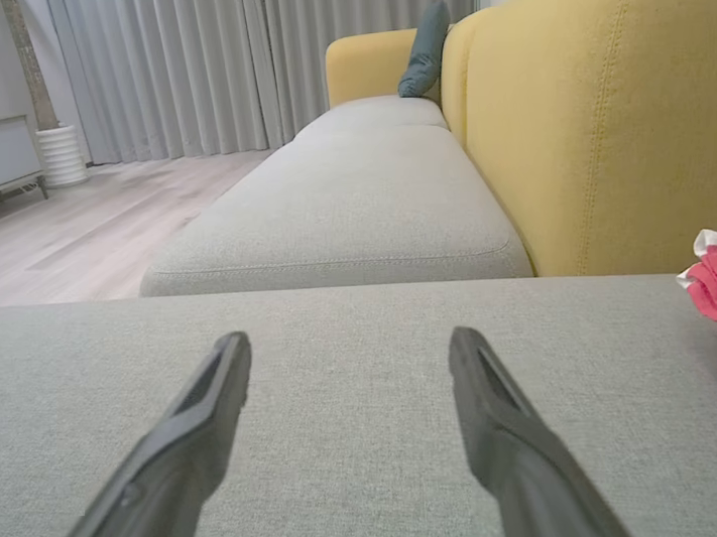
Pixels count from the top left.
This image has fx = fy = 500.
If I'm looking through this camera, how far away is point (45, 488)? Roughly is fine. Use a full sentence.
=> The range from the camera to point (45, 488) is 26 cm.
Using depth, how far is point (45, 488) from point (428, 44)? Roughly is fine. Use a full sentence.
=> Point (45, 488) and point (428, 44) sit about 244 cm from each other.
Point (89, 240) is less than 310 cm from camera, true? Reply YES or NO.
=> YES
Could you check if point (437, 69) is closer to the camera than 400 cm? Reply YES or NO.
=> YES
Estimate depth: point (259, 137). Roughly is fine. Use a full sentence.
=> From where the picture was taken, point (259, 137) is about 393 cm away.
how far apart point (643, 60) and point (259, 137)
Roughly is fine. Use a full sentence.
=> The estimated distance from point (259, 137) to point (643, 60) is 368 cm.
Could you estimate how far point (428, 44) is from the camera? Roughly is fine. Use a full sentence.
=> From the lens, point (428, 44) is about 235 cm away.
